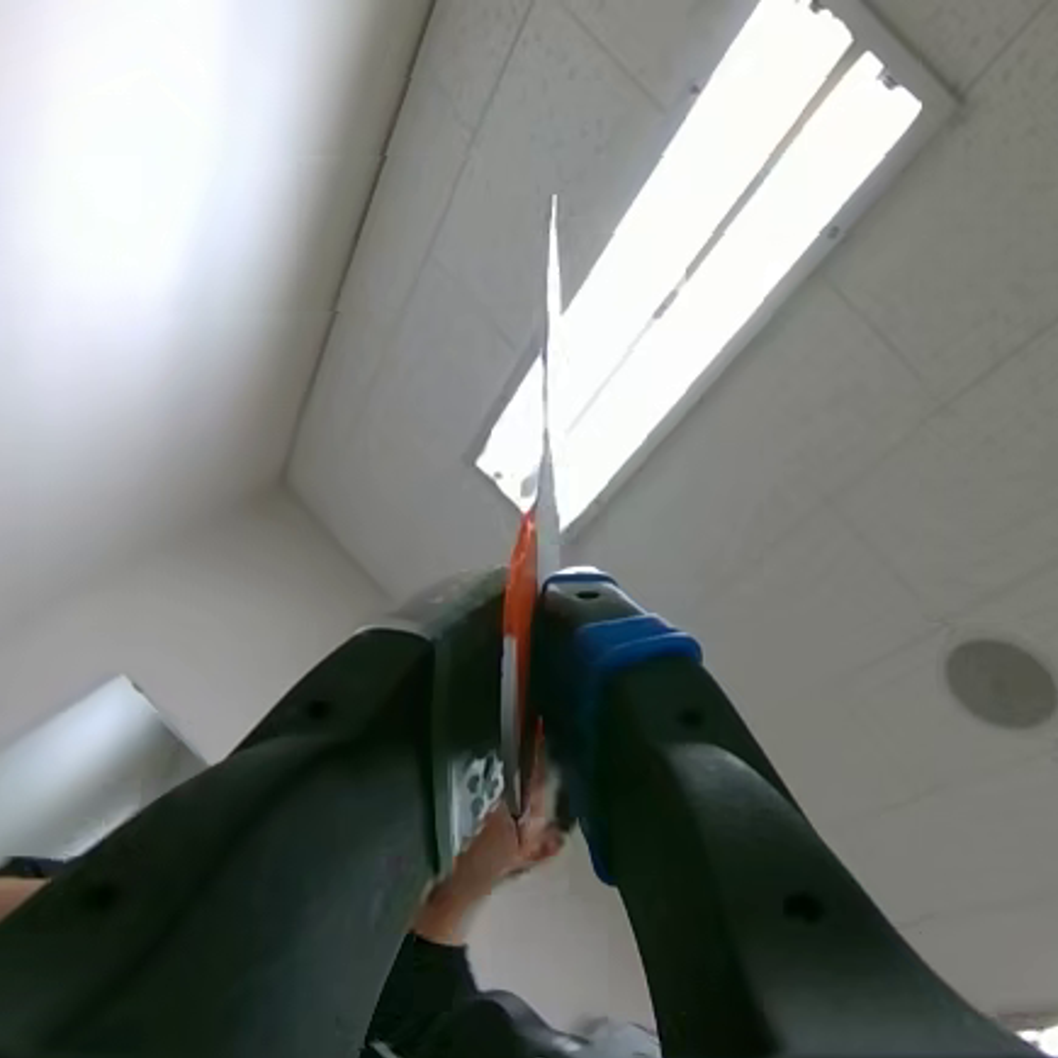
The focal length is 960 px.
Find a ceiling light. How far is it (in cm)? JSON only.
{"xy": [798, 115], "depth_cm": 124.7}
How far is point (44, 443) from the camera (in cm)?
167.6
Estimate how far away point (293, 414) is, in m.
2.295
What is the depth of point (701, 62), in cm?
127.8
